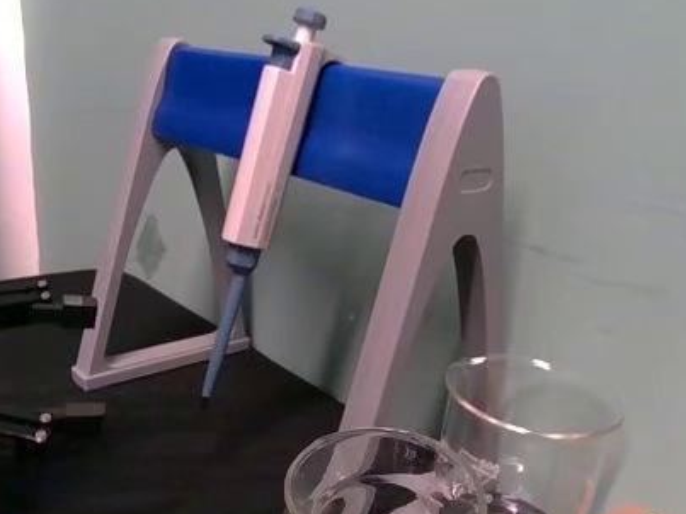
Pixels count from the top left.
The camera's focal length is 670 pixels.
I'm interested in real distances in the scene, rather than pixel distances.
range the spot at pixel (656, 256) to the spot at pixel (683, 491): 5.2 inches
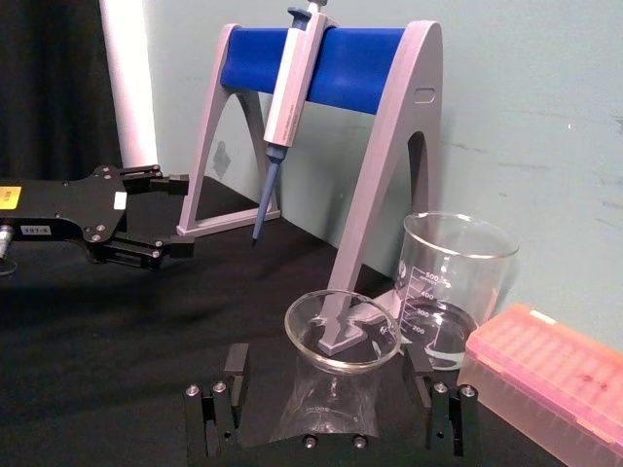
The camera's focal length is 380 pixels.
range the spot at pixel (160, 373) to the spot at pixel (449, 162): 13.0 inches
